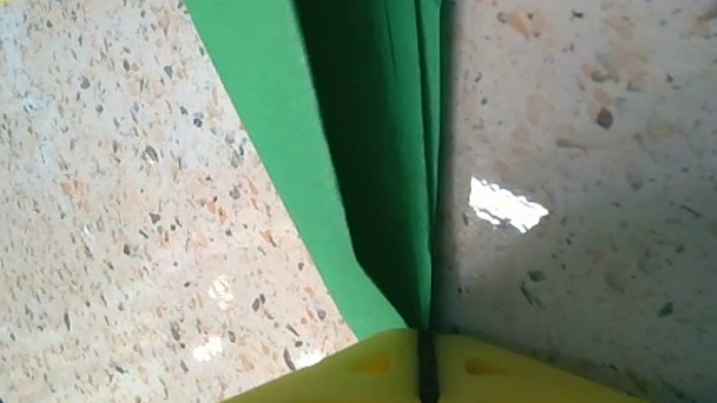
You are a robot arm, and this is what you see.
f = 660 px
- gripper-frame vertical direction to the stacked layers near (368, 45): up
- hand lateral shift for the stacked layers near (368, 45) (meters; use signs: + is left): 0.008
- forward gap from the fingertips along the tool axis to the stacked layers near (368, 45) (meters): 0.012
